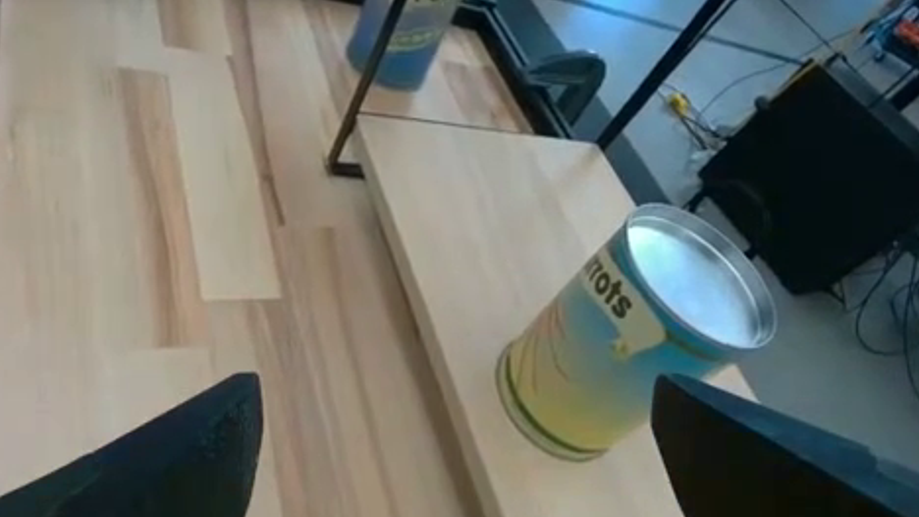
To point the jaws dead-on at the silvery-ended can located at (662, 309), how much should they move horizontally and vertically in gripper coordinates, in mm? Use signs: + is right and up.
(79, -30)
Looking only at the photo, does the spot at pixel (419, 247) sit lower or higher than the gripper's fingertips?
higher
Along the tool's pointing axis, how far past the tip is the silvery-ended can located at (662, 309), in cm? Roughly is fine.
11
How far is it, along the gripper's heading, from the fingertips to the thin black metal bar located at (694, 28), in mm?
344
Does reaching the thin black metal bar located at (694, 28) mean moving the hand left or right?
right
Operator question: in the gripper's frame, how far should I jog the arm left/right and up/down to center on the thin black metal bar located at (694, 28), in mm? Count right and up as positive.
(173, 68)
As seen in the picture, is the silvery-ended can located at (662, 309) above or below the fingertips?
above
